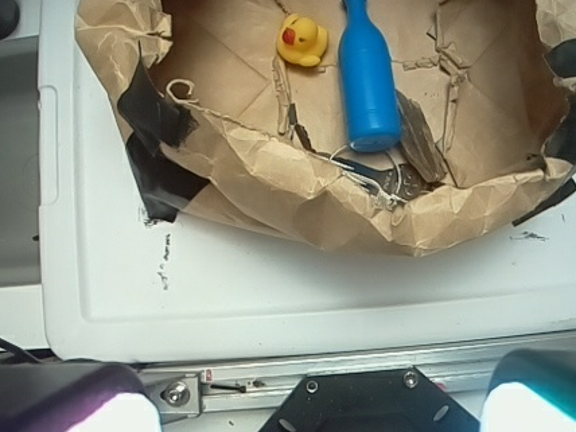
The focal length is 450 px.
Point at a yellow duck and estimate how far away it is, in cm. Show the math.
Location: (302, 39)
Endpoints: (279, 33), (326, 51)
Size in the image = sqrt((326 - 279)^2 + (51 - 33)^2) = 50 px
Actual size ≈ 3.5 cm
Distance = focal length * actual size / size in the image = 450 * 3.5 / 50 = 31.5 cm
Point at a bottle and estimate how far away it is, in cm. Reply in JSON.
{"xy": [368, 72], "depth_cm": 29.1}
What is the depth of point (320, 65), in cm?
31.7
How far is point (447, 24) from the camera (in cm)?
31.6
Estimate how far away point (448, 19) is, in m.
0.316
